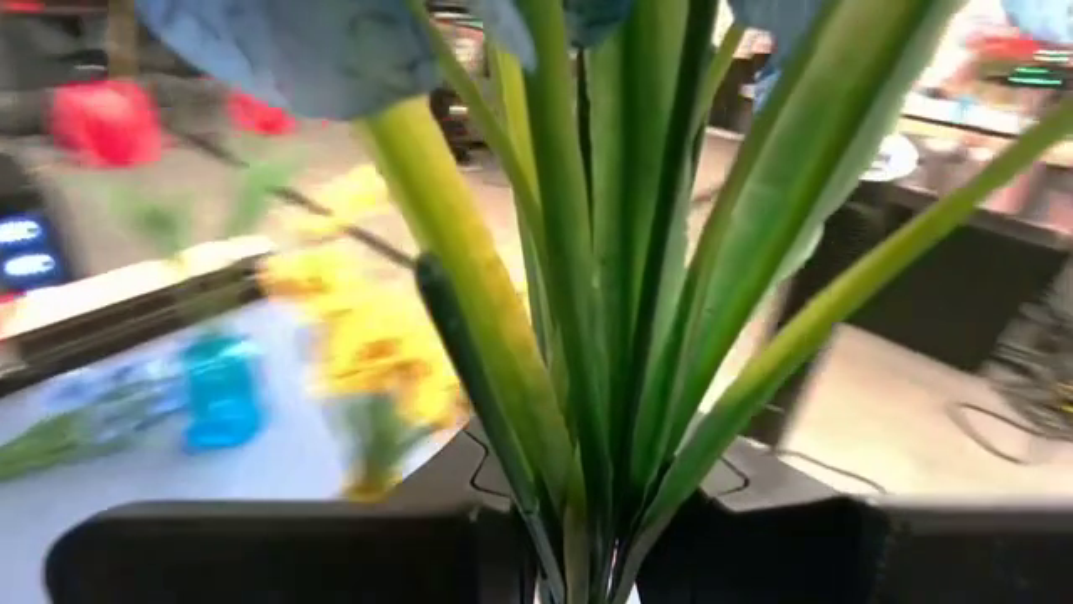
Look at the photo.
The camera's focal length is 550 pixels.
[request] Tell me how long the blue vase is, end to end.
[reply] 105 millimeters
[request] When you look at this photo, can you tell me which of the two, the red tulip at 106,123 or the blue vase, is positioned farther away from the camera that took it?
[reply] the blue vase
